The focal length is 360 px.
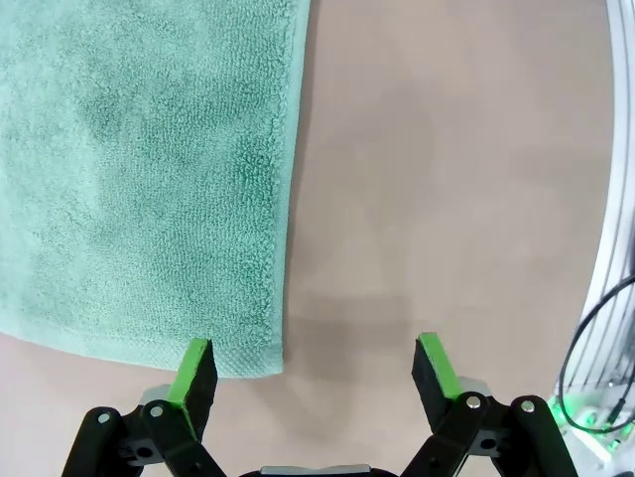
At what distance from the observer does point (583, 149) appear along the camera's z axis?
149mm

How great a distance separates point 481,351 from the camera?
0.171 meters

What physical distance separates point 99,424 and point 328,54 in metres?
0.161

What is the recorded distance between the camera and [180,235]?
156 mm

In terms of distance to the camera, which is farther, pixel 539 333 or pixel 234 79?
pixel 539 333

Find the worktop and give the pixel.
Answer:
(446,199)

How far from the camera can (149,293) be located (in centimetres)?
16.2

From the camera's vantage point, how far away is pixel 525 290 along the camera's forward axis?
0.539 feet

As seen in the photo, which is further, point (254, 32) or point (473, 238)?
point (473, 238)

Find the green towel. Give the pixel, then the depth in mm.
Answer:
(150, 179), 151 mm

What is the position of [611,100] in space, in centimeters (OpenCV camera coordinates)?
(16.8, -8.2, 14.2)

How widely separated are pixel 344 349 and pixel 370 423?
51mm

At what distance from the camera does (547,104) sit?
14.4 centimetres

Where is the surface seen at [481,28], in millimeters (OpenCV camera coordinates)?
(79, -103, 137)

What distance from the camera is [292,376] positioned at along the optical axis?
0.172 meters

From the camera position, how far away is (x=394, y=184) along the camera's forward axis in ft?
0.502

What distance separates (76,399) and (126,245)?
0.117 m

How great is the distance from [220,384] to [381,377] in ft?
0.272
